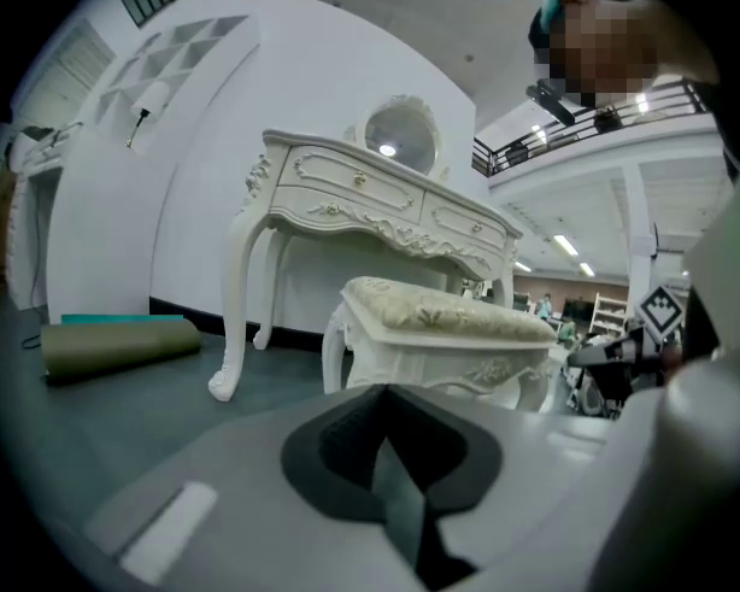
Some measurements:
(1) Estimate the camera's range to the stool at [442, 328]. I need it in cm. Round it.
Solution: 15
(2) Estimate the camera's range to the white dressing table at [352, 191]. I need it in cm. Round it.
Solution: 42
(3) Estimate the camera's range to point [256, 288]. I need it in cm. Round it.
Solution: 78
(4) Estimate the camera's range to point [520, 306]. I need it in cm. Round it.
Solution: 413
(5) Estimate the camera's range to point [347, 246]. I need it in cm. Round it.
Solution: 77
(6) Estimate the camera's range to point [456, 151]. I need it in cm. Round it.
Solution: 87
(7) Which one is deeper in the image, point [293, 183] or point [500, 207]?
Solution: point [500, 207]
